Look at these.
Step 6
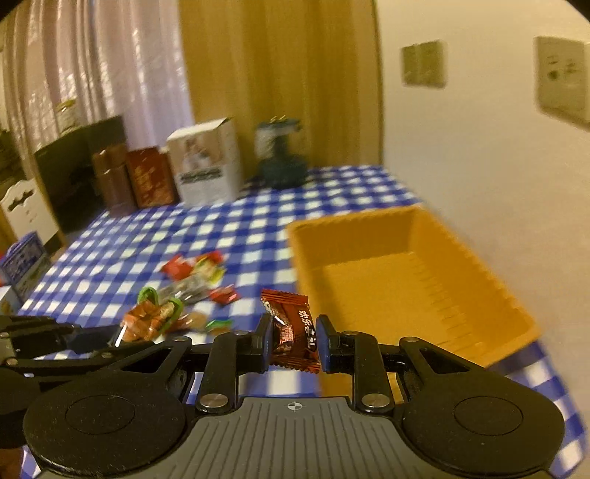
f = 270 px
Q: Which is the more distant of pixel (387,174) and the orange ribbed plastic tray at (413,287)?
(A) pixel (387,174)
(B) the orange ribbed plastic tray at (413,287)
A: (A)
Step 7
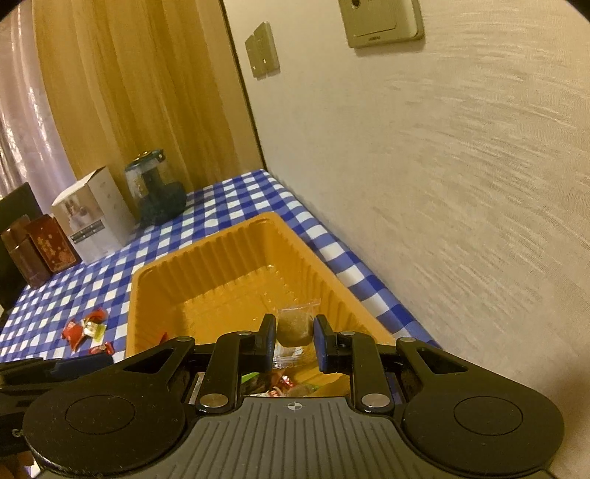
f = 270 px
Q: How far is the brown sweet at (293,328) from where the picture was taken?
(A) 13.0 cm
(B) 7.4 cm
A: (A)
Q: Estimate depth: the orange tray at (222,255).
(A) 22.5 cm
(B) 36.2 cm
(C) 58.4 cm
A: (B)
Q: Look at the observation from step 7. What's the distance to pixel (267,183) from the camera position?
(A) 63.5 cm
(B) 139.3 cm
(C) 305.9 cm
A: (A)
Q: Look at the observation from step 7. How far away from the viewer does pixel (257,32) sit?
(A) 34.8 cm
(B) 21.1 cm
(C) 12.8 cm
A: (A)
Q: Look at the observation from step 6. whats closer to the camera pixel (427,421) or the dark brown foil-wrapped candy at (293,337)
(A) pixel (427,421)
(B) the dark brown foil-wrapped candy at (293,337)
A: (A)
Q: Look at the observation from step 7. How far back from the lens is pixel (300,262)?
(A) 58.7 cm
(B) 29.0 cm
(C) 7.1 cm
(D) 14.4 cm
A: (B)
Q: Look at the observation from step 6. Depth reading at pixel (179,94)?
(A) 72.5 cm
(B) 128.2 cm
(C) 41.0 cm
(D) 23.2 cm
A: (B)
